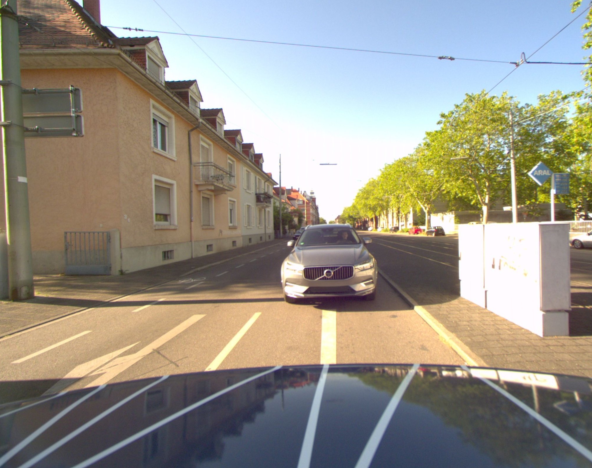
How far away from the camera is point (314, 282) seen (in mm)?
4880

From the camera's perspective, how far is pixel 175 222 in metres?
13.4

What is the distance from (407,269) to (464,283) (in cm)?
446

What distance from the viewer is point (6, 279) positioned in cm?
659

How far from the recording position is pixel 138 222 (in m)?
11.0

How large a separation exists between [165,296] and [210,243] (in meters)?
9.46

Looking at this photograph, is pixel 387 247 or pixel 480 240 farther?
pixel 387 247

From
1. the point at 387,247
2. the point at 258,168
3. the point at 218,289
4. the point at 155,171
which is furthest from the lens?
the point at 258,168

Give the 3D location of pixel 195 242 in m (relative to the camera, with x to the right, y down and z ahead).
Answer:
(-5.30, 0.48, 15.20)

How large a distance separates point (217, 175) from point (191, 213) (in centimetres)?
452

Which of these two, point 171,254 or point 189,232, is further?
point 189,232

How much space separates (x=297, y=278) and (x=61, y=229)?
9.74m

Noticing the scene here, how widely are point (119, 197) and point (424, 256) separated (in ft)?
42.1

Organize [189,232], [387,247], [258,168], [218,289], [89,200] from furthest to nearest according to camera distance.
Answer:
[258,168] → [387,247] → [189,232] → [89,200] → [218,289]

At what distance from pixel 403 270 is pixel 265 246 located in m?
17.0

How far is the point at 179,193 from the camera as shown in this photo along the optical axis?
45.2 feet

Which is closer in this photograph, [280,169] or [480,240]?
[480,240]

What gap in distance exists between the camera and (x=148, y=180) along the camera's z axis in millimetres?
11525

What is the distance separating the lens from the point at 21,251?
6661 mm

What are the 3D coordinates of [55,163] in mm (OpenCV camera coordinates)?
(-8141, -2409, 10215)

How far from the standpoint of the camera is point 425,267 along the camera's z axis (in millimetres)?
9296

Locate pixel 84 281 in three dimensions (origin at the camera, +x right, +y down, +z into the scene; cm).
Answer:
(-678, 153, 964)

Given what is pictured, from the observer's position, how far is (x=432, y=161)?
26424mm
